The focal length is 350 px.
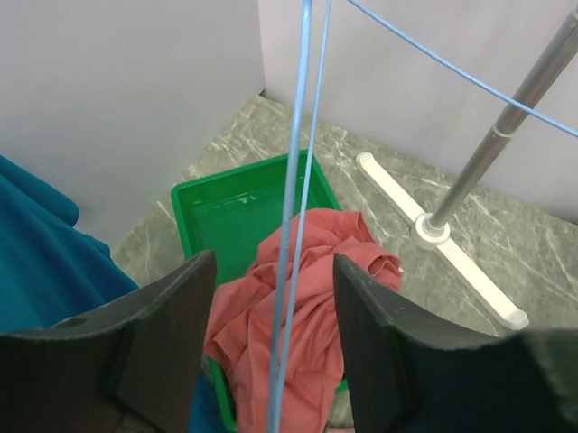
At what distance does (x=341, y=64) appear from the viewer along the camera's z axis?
63.8 cm

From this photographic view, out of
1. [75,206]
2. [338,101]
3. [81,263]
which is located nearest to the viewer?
[81,263]

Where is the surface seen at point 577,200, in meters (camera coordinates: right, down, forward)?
(0.496, -0.031, 0.598)

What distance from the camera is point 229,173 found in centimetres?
59.0

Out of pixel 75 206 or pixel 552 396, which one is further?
pixel 75 206

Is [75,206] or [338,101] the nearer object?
[75,206]

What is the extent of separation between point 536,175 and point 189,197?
1.948 feet

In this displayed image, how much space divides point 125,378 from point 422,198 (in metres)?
0.63

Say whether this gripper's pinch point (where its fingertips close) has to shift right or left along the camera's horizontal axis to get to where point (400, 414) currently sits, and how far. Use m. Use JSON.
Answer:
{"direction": "right", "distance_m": 0.027}

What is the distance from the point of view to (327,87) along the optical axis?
695 millimetres

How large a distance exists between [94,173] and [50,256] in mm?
167

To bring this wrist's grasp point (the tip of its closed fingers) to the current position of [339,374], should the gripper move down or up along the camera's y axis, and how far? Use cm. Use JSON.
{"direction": "down", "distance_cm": 16.2}

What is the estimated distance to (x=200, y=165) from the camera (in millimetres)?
675

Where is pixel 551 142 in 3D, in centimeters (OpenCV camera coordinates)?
(41.2, -11.9, 54.6)

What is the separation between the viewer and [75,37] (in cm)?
39.1

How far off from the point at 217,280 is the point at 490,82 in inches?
20.23

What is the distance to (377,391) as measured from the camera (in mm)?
77

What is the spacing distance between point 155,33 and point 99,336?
20.58 inches

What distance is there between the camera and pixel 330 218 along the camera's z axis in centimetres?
51.1

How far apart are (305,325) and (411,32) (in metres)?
0.46

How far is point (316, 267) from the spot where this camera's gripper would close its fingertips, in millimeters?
267

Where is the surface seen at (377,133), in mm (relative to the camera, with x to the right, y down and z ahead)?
(182, -173, 717)

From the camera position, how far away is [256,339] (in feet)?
1.41

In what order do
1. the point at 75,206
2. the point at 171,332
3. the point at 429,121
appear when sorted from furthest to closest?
1. the point at 429,121
2. the point at 75,206
3. the point at 171,332

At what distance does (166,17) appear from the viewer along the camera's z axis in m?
0.48

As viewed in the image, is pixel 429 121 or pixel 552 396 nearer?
pixel 552 396

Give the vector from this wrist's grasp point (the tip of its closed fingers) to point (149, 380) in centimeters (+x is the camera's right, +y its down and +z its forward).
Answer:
(-2.6, 2.0, -6.8)
